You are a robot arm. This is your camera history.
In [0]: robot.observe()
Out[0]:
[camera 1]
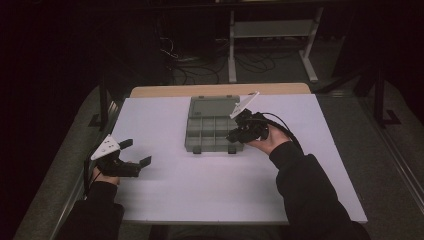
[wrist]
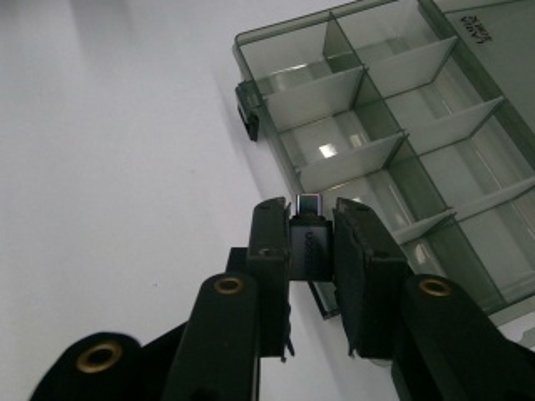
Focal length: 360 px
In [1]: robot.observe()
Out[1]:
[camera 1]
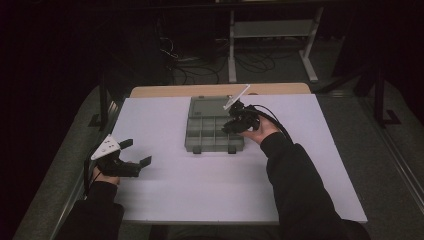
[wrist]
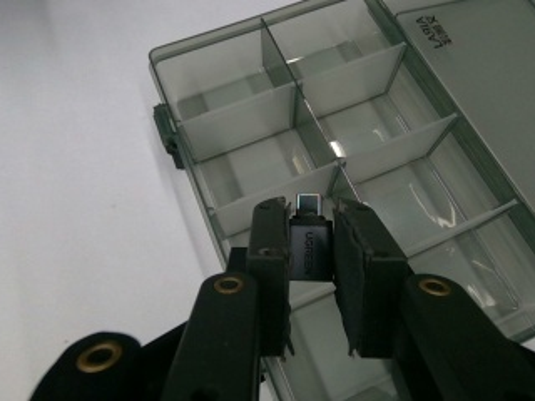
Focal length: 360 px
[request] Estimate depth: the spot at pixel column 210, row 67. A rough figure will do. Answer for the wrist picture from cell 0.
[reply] Around 27 cm
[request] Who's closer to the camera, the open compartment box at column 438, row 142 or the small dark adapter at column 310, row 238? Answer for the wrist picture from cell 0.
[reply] The small dark adapter
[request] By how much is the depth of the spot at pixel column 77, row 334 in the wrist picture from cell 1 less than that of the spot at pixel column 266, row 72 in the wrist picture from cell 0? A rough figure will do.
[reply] 7 cm
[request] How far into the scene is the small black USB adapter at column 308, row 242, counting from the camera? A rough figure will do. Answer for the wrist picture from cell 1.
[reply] Around 9 cm
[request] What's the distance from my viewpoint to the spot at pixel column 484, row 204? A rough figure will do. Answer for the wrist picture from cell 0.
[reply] Around 19 cm
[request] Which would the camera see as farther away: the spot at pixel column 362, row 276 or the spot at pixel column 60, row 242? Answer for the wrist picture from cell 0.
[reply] The spot at pixel column 60, row 242
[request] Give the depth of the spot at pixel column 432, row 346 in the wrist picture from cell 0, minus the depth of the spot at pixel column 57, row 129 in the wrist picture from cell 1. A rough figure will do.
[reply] -18 cm
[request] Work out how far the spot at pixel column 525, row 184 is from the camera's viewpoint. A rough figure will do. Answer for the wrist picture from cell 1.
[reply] Around 20 cm
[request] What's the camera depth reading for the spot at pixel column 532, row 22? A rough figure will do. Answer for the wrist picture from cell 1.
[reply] Around 24 cm
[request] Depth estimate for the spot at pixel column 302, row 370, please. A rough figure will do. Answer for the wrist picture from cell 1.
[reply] Around 17 cm
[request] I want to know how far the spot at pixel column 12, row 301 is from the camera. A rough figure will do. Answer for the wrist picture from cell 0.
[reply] Around 21 cm
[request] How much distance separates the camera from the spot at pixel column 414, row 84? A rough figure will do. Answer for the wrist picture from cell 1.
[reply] Around 22 cm
